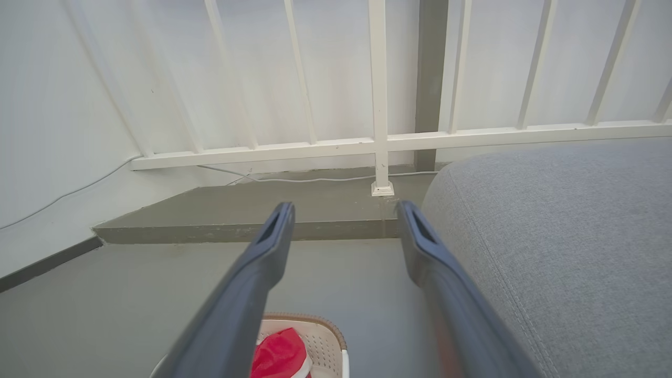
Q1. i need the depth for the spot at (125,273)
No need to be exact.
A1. The spot at (125,273) sits about 77 centimetres away.

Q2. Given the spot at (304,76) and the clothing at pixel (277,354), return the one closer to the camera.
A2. The clothing at pixel (277,354) is nearer.

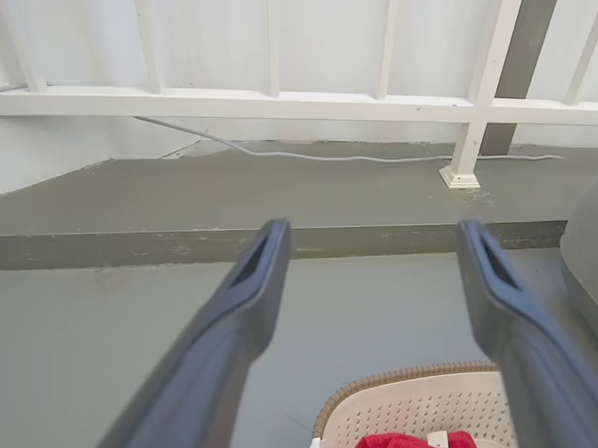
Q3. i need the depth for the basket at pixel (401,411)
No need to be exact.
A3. The basket at pixel (401,411) sits about 47 centimetres away.

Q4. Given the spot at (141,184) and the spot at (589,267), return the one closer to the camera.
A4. The spot at (589,267) is nearer.

